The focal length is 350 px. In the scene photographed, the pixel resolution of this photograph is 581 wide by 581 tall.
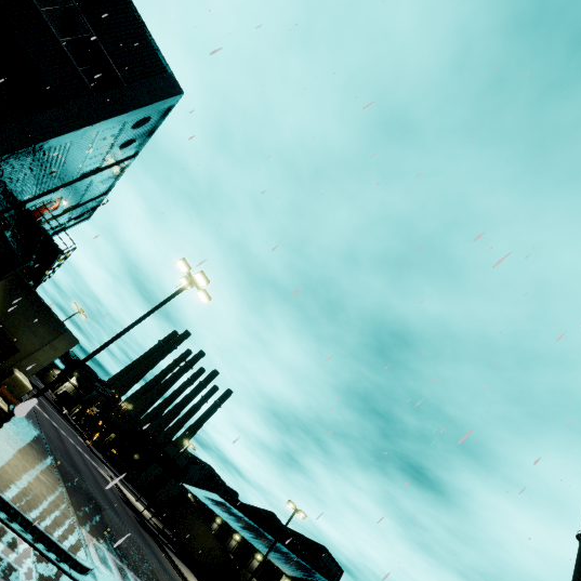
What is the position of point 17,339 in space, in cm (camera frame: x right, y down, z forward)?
(-1521, 275, 1838)

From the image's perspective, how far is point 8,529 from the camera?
7772 millimetres

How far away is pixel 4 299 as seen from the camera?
59.8 feet

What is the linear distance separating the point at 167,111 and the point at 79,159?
5308mm

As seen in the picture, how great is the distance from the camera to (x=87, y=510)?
16712 mm

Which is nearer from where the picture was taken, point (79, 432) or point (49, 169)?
point (49, 169)

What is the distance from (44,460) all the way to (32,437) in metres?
3.13

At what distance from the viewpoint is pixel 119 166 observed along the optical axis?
2332 centimetres

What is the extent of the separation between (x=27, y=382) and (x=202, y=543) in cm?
2941

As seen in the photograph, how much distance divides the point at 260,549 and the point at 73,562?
103ft

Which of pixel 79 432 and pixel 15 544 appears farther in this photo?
pixel 79 432

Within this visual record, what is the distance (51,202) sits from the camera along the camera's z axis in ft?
74.4

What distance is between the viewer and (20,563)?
275 inches

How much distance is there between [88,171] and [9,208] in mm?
4938

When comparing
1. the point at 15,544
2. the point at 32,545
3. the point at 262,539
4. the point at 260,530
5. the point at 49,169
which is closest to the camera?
the point at 15,544

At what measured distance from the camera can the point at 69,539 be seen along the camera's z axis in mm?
9901

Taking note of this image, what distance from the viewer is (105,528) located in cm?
1691

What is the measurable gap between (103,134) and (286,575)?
36910 millimetres

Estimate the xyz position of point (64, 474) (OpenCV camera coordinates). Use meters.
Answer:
(-13.39, 10.89, 19.18)

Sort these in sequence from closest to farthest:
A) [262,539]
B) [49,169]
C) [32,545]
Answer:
[32,545]
[49,169]
[262,539]

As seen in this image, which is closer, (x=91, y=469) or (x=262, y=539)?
(x=91, y=469)

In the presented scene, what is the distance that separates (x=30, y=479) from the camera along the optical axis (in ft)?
37.5

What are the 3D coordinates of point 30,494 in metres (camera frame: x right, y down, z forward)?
(-8.20, 6.45, 10.15)
